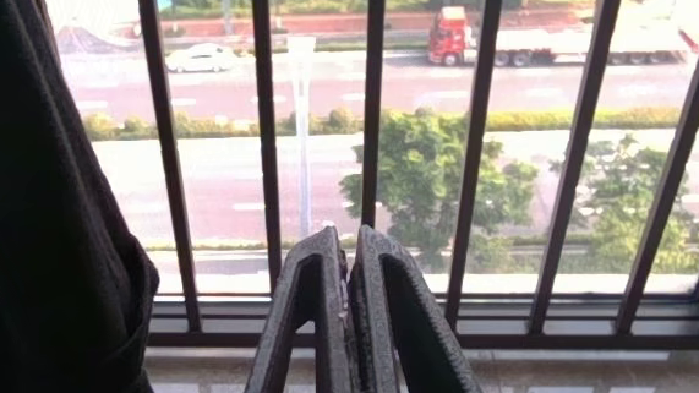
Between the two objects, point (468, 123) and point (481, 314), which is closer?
point (468, 123)

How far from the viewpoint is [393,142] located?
107.8 cm

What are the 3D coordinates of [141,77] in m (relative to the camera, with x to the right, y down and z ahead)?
(-0.262, -0.149, 1.010)

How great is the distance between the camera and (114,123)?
1.05m

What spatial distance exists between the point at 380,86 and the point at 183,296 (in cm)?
46.2

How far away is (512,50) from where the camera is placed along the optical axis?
1001 mm

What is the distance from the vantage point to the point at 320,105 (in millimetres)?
1044

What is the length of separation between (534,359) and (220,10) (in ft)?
2.33

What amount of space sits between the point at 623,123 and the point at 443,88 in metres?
0.24

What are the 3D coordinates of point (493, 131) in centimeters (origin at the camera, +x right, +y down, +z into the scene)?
(18.4, -8.1, 107.1)

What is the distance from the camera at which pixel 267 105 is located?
39.89 inches

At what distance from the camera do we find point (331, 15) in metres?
0.97

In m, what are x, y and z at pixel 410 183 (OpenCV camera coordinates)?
(0.082, -0.017, 1.122)

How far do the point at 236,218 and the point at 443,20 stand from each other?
15.71 inches

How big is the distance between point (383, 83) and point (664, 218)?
42.5cm

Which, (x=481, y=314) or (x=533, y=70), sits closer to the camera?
(x=533, y=70)

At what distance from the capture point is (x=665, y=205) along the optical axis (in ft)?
3.63

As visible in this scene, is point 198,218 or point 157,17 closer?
point 157,17

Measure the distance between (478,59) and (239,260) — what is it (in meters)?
0.46

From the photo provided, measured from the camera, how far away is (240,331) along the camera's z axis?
4.000ft

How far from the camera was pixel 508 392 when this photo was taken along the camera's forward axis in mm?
1209
